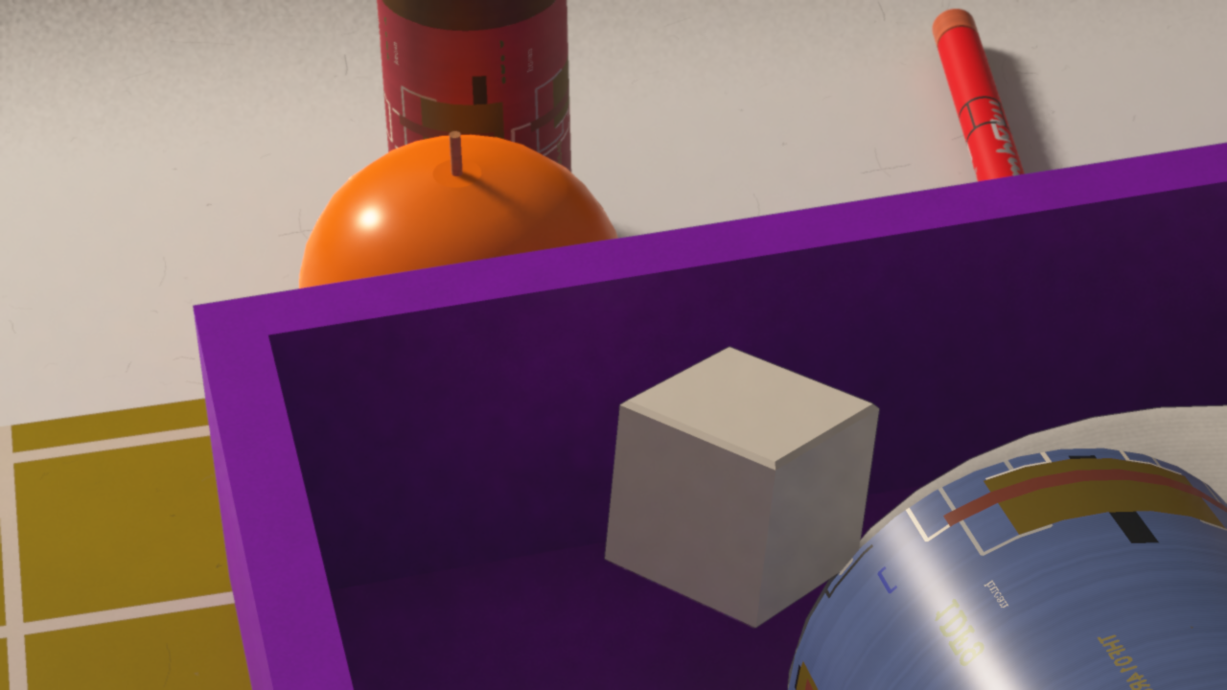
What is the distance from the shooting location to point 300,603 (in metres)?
0.500

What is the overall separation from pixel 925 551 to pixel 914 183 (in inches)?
11.81

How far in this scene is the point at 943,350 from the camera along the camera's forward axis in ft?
1.986

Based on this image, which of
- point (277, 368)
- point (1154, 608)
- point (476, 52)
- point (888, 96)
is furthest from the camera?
point (888, 96)

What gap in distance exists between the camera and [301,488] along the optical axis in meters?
0.523

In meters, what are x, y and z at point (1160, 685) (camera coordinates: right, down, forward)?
(0.077, 0.048, 0.395)

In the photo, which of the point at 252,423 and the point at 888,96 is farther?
the point at 888,96

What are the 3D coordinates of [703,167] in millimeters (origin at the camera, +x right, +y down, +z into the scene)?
(23, -46, 731)

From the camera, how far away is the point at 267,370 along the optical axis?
550mm

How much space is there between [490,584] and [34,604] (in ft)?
0.324

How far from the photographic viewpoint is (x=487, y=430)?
58.8 cm

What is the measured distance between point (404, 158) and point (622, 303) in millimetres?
73

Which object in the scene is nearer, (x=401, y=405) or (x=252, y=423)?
(x=252, y=423)

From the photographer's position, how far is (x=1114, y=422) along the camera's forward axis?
562mm

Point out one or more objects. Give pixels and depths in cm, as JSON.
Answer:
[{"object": "marker", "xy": [975, 96], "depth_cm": 73.5}]

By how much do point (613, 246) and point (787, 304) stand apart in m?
0.039

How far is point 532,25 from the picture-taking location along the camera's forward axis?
646 mm

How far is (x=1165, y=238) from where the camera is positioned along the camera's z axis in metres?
0.601
